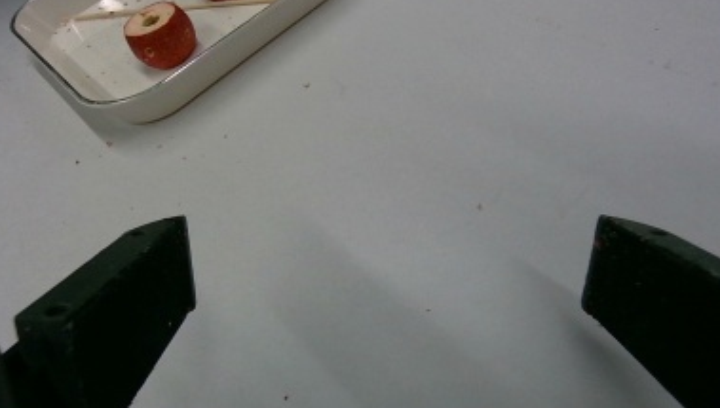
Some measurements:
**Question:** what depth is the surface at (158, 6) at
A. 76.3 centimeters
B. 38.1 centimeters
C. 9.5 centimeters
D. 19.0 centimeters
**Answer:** D.

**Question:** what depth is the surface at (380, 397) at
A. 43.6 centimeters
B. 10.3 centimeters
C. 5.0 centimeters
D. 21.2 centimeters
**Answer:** B.

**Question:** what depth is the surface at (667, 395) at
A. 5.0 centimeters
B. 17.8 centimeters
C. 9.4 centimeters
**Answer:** C.

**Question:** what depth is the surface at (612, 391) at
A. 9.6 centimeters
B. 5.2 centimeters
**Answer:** A.

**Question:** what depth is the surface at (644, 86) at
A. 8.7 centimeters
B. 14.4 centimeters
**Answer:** B.

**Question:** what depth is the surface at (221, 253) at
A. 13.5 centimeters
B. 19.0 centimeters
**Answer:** A.

